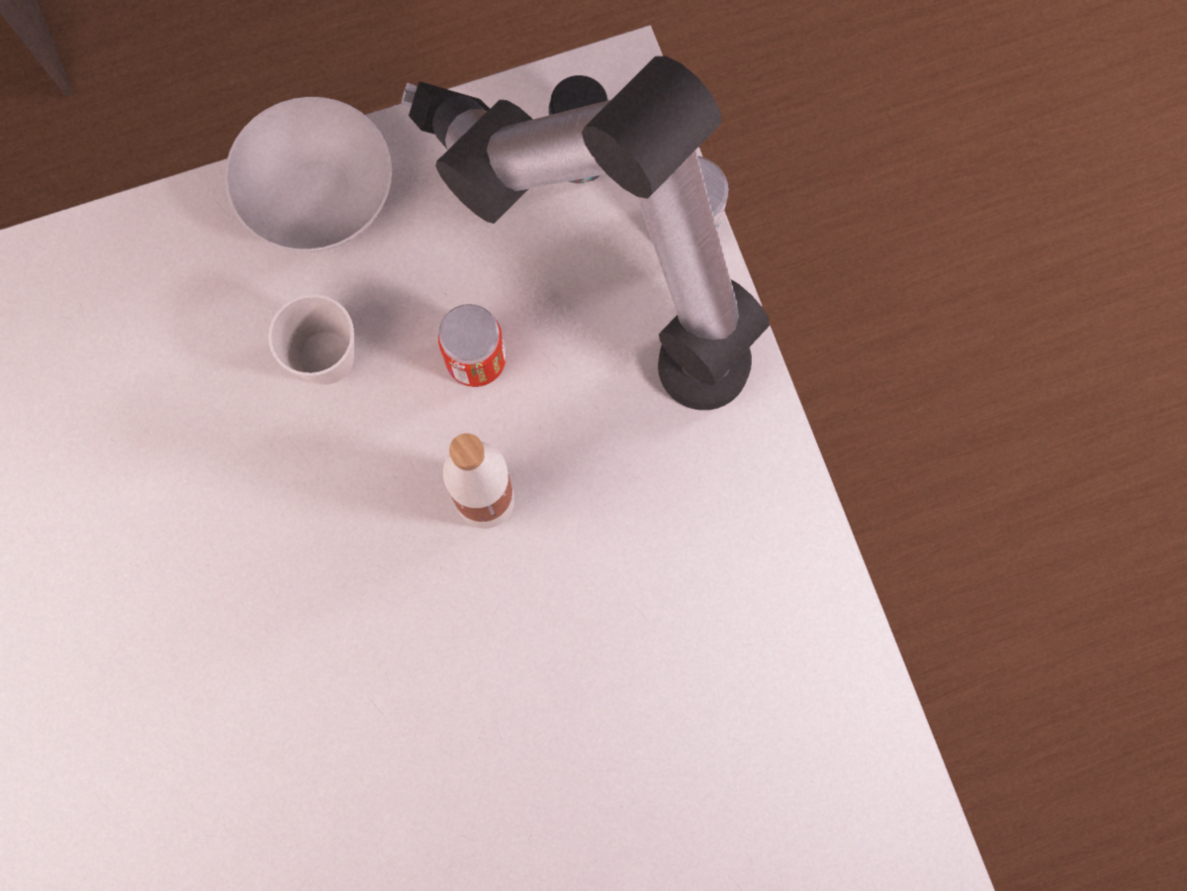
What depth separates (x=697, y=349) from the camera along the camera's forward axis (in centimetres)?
127.9

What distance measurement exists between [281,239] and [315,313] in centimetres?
10.3

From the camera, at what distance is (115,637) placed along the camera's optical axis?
1.377 metres

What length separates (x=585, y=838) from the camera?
1.335m

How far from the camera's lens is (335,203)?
4.858 ft

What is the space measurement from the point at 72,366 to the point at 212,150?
40.01 inches

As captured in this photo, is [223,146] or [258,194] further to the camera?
[223,146]

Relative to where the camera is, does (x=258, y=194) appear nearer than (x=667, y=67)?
No

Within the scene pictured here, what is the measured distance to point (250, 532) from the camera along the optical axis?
140.2 cm

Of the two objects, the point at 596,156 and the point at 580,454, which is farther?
the point at 580,454

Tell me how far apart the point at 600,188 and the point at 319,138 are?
0.313 m

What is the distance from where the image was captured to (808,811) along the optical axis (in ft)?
4.401

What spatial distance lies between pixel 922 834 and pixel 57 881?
33.25 inches

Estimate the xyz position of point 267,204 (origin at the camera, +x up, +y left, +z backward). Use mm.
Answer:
(261, 353, -1474)

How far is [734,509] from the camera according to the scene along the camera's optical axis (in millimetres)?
1410

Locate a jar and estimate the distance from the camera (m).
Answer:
[472,346], 1.350 m

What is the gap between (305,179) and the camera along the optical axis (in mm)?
1487

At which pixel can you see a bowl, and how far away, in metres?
[308, 174], 1.488 metres

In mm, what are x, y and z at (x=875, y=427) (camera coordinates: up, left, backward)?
(30, -467, -2251)
